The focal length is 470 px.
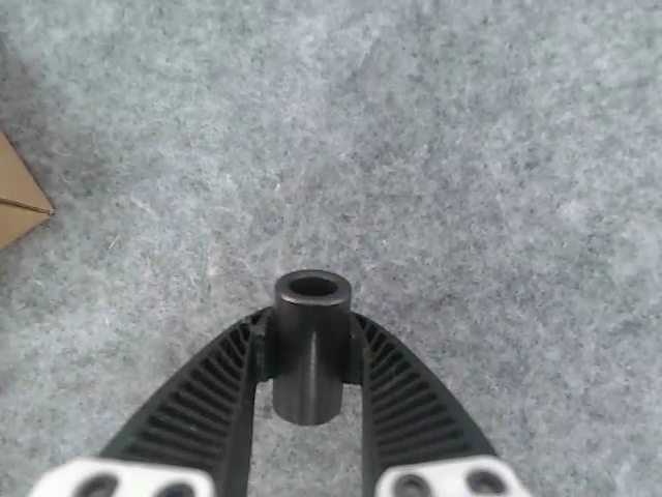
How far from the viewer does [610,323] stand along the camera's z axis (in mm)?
156

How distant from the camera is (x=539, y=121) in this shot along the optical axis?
0.16m

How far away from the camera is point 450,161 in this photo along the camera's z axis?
6.34 inches

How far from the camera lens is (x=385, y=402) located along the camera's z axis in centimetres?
9.6

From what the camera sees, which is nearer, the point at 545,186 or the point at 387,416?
the point at 387,416

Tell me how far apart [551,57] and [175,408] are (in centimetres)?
16.0

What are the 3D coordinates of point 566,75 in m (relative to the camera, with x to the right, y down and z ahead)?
(0.082, -0.059, 0.161)

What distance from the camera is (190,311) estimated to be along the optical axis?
0.17 meters

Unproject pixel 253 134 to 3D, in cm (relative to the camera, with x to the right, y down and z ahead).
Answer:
(-2.6, -4.0, 16.5)

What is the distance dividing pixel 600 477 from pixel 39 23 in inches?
10.00

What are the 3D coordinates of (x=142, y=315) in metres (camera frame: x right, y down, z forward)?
(-0.066, 0.025, 0.168)

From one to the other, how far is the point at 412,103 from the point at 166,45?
0.298 feet

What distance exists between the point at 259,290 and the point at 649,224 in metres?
0.13

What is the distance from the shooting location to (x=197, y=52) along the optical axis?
0.552 feet

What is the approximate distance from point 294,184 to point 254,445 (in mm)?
91

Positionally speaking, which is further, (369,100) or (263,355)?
(369,100)

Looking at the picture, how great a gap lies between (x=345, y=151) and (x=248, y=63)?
0.05 metres

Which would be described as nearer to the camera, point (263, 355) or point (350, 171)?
point (263, 355)

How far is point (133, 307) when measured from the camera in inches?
6.61

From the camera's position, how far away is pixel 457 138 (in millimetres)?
161

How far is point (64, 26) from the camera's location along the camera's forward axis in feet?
0.57
